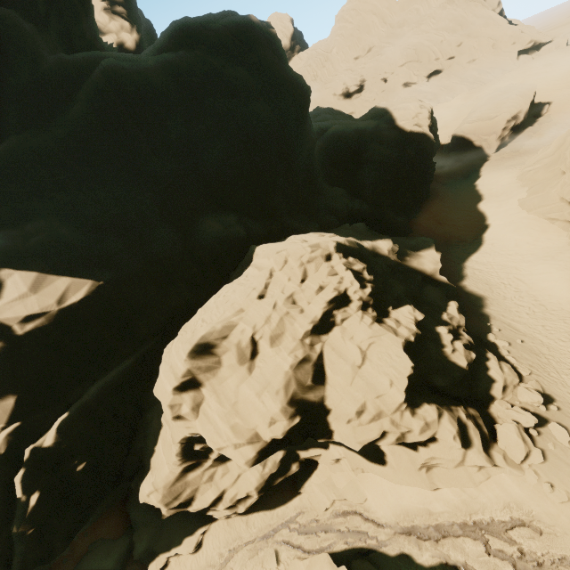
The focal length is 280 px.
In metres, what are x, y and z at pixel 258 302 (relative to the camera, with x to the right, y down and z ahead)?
(-1.32, 0.88, 14.36)

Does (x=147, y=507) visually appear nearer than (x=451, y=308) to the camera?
Yes

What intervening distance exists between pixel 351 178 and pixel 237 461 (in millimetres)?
32846

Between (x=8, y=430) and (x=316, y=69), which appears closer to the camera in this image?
(x=8, y=430)

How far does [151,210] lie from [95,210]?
3.65 m

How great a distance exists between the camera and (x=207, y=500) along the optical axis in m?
14.8

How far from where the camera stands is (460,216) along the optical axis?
31.5 metres

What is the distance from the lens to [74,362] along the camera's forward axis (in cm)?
1580

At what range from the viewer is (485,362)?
53.1ft

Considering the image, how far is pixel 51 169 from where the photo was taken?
1994 centimetres

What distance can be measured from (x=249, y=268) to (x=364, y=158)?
24.3m

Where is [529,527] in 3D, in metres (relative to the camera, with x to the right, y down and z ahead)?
(10.09, 10.02, 11.77)

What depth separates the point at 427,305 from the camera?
18.8 m

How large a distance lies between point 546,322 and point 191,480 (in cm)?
2422

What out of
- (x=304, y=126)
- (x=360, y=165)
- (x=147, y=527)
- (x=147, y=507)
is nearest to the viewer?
(x=147, y=507)

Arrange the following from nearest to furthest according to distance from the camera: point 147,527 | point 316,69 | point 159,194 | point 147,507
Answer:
point 147,507 < point 147,527 < point 159,194 < point 316,69

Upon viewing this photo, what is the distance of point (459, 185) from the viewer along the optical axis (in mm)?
36000

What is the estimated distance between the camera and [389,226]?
32.6 m

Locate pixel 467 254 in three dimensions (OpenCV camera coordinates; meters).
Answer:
(17.77, -3.00, 27.81)

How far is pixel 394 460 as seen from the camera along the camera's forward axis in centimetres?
1377

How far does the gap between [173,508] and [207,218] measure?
61.9 ft

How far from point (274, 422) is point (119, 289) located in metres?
12.4
